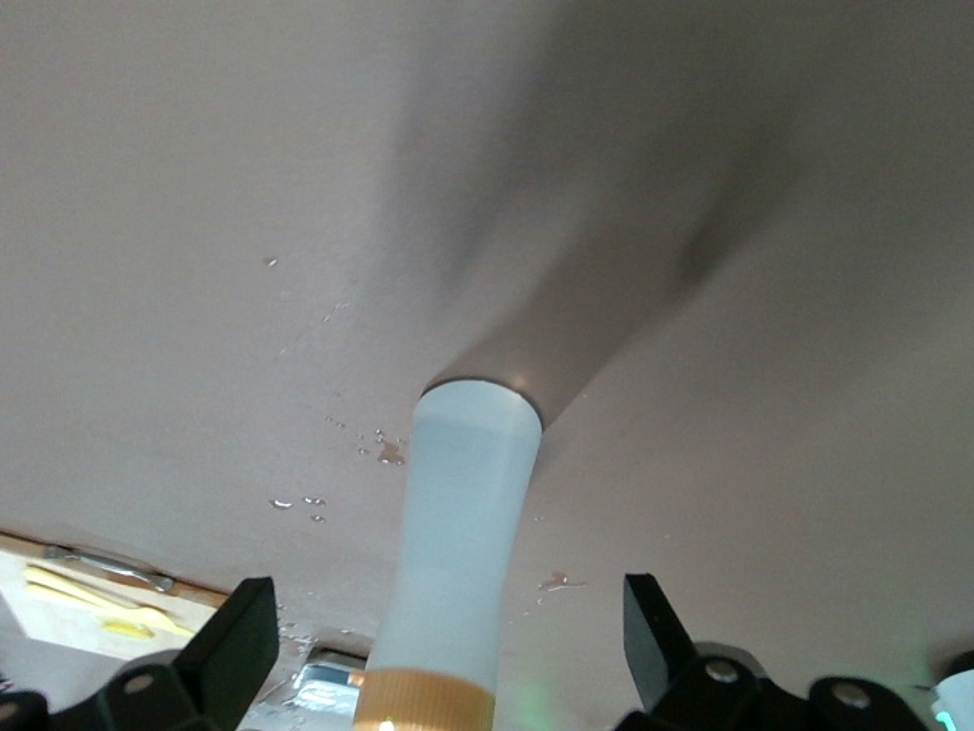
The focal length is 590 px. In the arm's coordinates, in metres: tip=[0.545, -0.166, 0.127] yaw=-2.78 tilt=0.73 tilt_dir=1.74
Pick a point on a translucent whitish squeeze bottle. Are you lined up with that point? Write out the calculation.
Translucent whitish squeeze bottle: at (431, 673)
Where the gripper would land if it went straight down: (511, 279)
Error right in the picture ≈ -0.011 m
Error up in the picture ≈ -0.077 m
Picture right, in the arm's axes = (cos(yaw), sin(yaw)) = (cos(-2.78), sin(-2.78)) = (-0.935, -0.354)
Picture up, in the arm's axes = (-sin(yaw), cos(yaw)) = (0.354, -0.935)
Move = error right · picture right + error up · picture up = -0.011 · (-0.935, -0.354) + (-0.077) · (0.354, -0.935) = (-0.017, 0.076) m
New position = tip + move = (0.545, -0.166) + (-0.017, 0.076) = (0.528, -0.090) m
Length of the move = √((-0.017)² + 0.076²) = 0.078 m
Lined up (within 0.02 m)? 0.078 ≥ 0.02, so no
